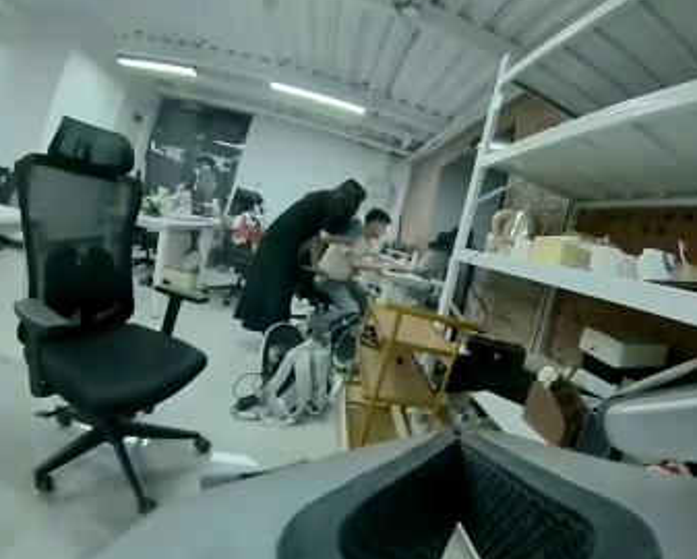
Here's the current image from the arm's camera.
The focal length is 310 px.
Question: Who's farther from the camera here, point x=255, y=210 or point x=669, y=19?
Answer: point x=255, y=210

Question: Which has the larger distance to the camera, point x=565, y=17 or point x=358, y=100?
Answer: point x=358, y=100

Question: Which is nearer to us in this shot, point x=596, y=230 or point x=344, y=44?
Answer: point x=596, y=230

Question: Give me the range from the camera to point x=557, y=284. Answer in meters.
Answer: approx. 0.62 m

